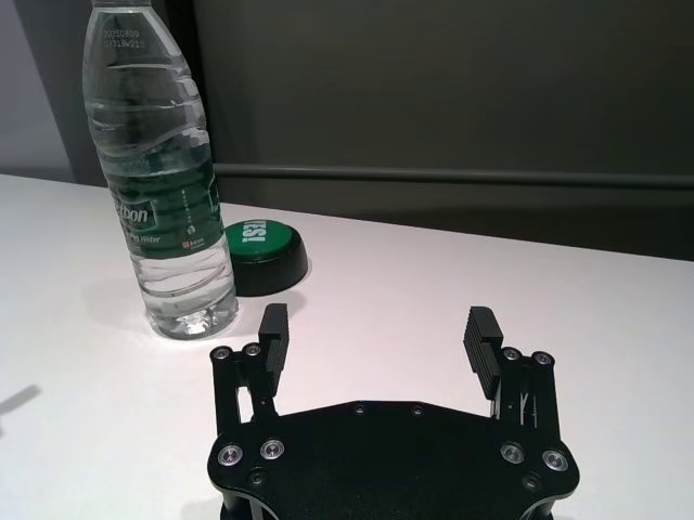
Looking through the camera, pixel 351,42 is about 80 cm away.
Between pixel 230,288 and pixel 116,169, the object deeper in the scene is pixel 230,288.
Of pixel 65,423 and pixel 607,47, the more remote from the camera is pixel 607,47.
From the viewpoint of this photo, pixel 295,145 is 91 cm away.
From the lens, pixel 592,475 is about 21 cm away.
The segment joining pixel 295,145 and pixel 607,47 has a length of 61 cm.
